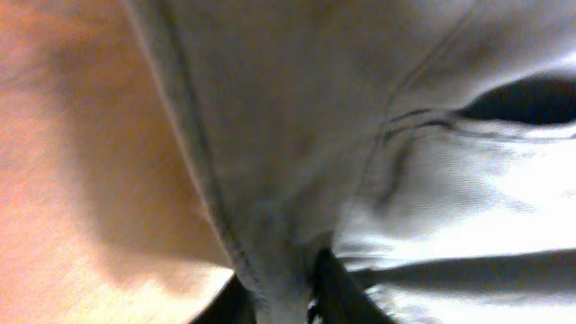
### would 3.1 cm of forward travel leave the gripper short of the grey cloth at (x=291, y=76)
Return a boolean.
False

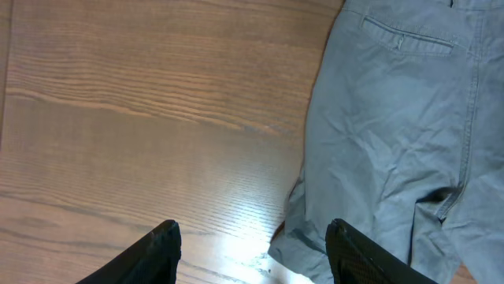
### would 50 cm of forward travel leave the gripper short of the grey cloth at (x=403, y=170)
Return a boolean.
False

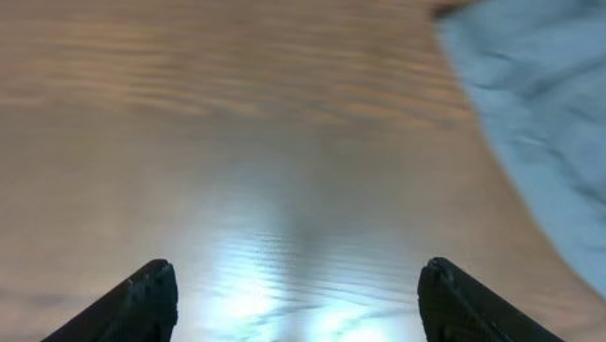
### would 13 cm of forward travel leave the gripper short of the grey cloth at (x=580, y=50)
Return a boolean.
True

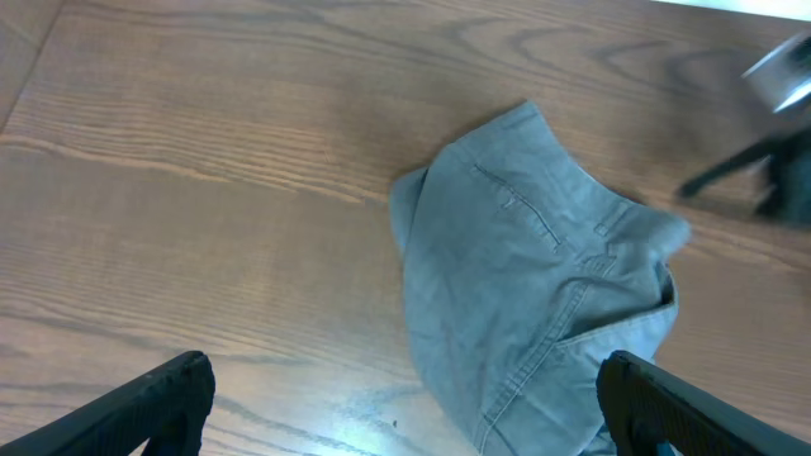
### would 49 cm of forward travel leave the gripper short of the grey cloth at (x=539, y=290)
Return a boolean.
False

